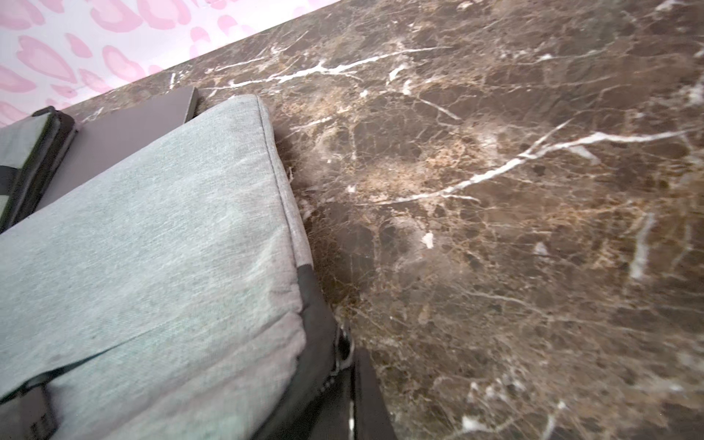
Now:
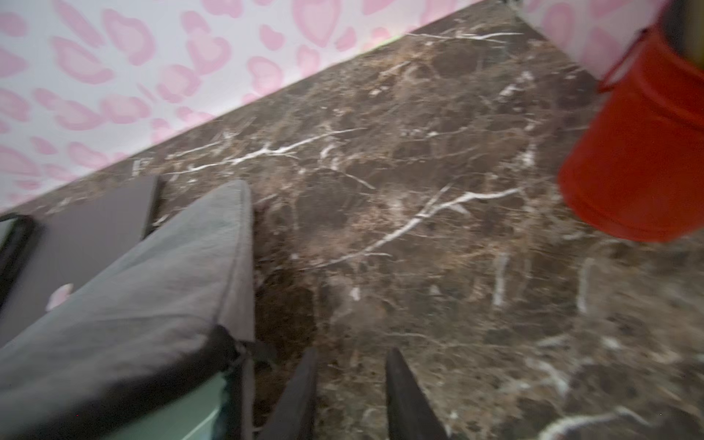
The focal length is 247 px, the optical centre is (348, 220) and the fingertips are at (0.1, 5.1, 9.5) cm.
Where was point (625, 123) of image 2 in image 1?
out of view
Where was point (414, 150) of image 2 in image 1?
[518, 76]
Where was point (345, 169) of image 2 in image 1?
[420, 94]
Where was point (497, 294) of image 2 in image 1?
[636, 265]
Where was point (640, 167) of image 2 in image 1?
out of view
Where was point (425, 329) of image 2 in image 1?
[524, 295]
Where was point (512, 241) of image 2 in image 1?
[664, 199]
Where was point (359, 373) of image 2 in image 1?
[430, 332]
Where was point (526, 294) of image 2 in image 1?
[683, 270]
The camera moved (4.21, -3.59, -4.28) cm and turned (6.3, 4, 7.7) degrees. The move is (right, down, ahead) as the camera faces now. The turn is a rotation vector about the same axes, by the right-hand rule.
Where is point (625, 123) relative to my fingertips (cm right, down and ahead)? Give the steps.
Match in image 1: out of view, so can't triangulate
Depth ≈ 14.5 cm
Right of the camera ≈ 16.3 cm
Down from the camera ≈ -5.4 cm
Offset = (right, down, depth) - fingertips = (16.3, -5.4, 14.5) - (0.1, 5.1, 9.5) = (16.2, -10.5, 5.0) cm
Is that point where the fingertips would close? no
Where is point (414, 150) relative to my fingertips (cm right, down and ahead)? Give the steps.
Match in image 1: (518, 76)
Lens distortion: small
With the camera's turn undone = (518, 76) rotated by (-6.3, -4, -7.7) degrees = (468, 97)
Disparity in x = 468 - 414 = 54 px
Pixels from centre = 468 - 348 = 120 px
Depth = (focal length · move right - pixels from centre · move ahead) / disparity = (247 · 4.21 - 120 · (-4.28)) / 54 = (1039.87 - (-513.6)) / 54 = 1553.47 / 54 = 28.8 cm
Right of the camera ≈ 7.7 cm
Down from the camera ≈ -7.6 cm
Offset = (right, down, depth) - fingertips = (7.7, -7.6, 28.8) - (0.1, 5.1, 9.5) = (7.6, -12.7, 19.3) cm
Is that point where the fingertips would close? no
